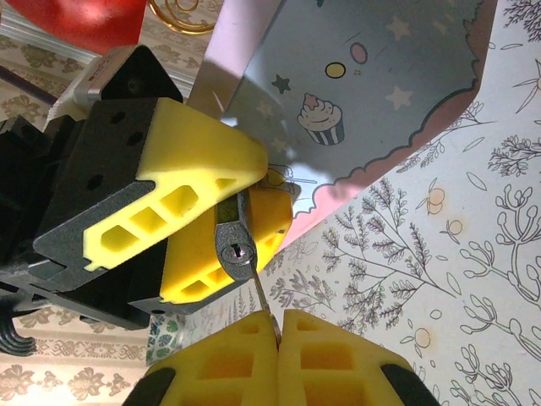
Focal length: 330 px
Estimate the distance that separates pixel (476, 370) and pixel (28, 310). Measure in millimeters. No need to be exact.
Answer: 190
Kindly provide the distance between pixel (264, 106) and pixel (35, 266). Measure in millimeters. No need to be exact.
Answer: 86
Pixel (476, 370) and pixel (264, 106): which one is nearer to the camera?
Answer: pixel (264, 106)
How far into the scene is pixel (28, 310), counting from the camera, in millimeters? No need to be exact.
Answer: 142
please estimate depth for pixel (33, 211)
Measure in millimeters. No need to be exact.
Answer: 112
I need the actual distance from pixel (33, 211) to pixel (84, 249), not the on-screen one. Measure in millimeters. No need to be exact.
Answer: 31
